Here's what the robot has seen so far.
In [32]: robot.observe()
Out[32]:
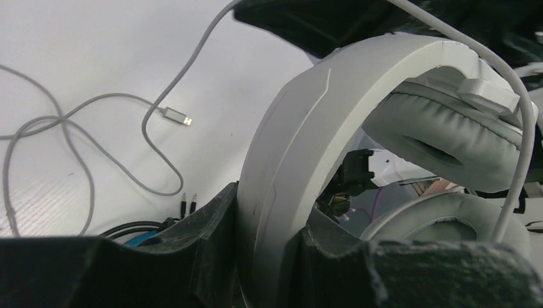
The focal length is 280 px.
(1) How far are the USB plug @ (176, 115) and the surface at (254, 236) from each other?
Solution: About 0.43 m
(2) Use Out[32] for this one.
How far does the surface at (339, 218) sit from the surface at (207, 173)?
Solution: About 0.35 m
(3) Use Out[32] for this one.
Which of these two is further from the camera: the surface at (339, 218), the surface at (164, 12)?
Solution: The surface at (339, 218)
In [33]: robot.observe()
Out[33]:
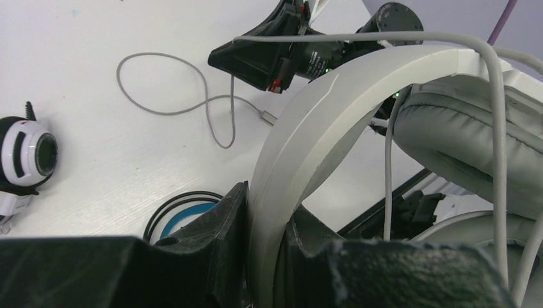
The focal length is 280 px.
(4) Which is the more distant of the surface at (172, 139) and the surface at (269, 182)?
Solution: The surface at (172, 139)
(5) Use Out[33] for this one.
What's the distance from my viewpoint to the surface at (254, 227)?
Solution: About 0.09 m
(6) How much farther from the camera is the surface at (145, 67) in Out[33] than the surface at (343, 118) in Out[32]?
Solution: 0.46 m
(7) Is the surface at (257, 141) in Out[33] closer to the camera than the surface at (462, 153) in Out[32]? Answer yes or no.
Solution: No
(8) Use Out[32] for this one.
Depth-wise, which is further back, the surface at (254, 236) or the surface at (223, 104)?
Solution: The surface at (223, 104)
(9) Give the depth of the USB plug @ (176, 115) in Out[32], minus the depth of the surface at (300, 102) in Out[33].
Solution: 0.37 m
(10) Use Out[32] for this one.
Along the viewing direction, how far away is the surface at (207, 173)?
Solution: About 0.50 m
